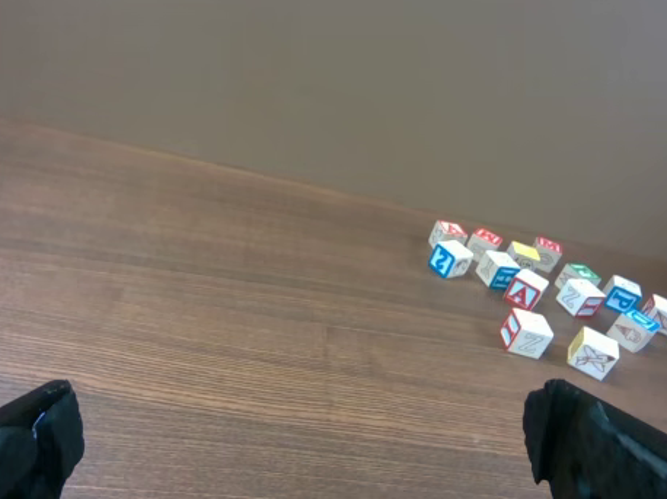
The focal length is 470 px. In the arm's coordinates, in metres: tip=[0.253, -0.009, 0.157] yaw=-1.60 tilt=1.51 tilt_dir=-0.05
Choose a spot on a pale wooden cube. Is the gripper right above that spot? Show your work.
Pale wooden cube: pixel (593, 355)
Spot straight below the gripper: below the image
Gap right in the image ≈ 0.298 m
Gap up in the image ≈ 0.244 m
Image right, in the arm's axes = (cos(yaw), sin(yaw)) = (cos(-1.60), sin(-1.60)) = (-0.029, -1.000)
Image up, in the arm's axes = (-sin(yaw), cos(yaw)) = (1.000, -0.029)
Move = gap right · image right + gap up · image up = 0.298 · (-0.029, -1.000) + 0.244 · (1.000, -0.029) = (0.235, -0.305) m
Goal = tip + move = (0.253, -0.009) + (0.235, -0.305) = (0.488, -0.314) m
Distance to move = √(0.235² + (-0.305)²) = 0.385 m
Lined up (within 0.02 m)? 0.385 ≥ 0.02, so no
